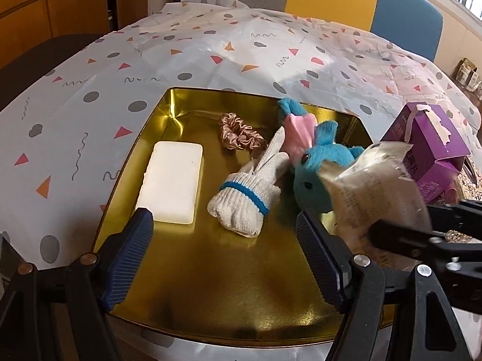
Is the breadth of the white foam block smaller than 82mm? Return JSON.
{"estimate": true}

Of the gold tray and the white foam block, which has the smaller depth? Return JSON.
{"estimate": "gold tray"}

